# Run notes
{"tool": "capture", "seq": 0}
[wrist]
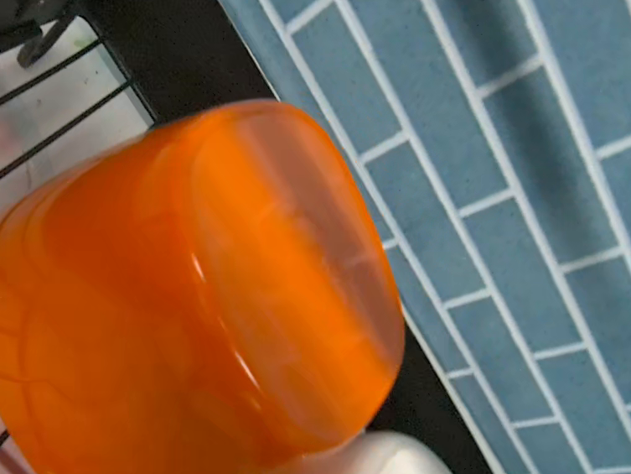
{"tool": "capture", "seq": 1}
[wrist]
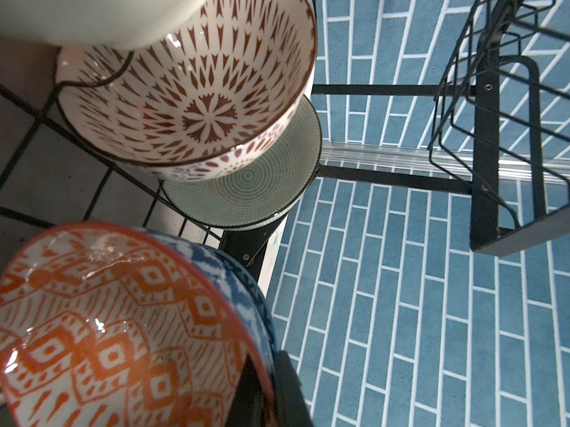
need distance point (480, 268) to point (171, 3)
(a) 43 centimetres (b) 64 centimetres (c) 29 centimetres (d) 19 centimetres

(b) 64 centimetres

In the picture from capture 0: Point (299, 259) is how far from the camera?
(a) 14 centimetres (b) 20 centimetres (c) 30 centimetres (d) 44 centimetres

(a) 14 centimetres

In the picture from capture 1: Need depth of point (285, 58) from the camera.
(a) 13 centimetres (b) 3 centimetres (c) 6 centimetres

(a) 13 centimetres

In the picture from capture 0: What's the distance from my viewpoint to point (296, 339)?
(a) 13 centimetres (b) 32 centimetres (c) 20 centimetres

(a) 13 centimetres

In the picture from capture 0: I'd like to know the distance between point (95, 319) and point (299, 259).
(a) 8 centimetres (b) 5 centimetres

(b) 5 centimetres

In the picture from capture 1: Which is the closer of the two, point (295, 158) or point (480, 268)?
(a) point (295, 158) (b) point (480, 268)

(a) point (295, 158)

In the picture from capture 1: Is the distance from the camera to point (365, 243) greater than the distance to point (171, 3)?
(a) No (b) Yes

(b) Yes

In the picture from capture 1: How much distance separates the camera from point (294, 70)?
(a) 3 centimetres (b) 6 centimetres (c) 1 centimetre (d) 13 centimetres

(d) 13 centimetres

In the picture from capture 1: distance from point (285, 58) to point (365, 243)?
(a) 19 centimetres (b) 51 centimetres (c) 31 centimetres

(b) 51 centimetres

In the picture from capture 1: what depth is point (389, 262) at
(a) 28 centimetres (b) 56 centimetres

(b) 56 centimetres

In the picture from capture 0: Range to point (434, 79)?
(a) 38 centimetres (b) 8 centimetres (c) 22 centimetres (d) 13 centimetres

(a) 38 centimetres

